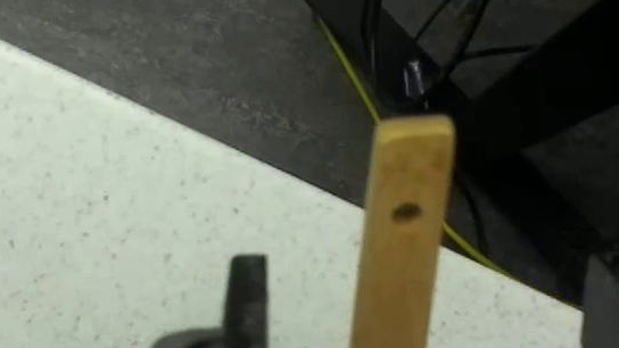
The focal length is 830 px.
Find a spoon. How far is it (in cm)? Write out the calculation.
Location: (397, 295)
Opposite edges: (355, 285), (434, 295)
Apparent span = √((434 - 355)² + (295 - 285)²) = 80 px
Actual span ≈ 1.3 cm
Depth = focal length · actual span / apparent span = 830 · 1.3 / 80 = 13.5 cm
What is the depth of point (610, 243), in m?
1.04
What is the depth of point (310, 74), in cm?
117.2
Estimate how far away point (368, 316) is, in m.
0.14
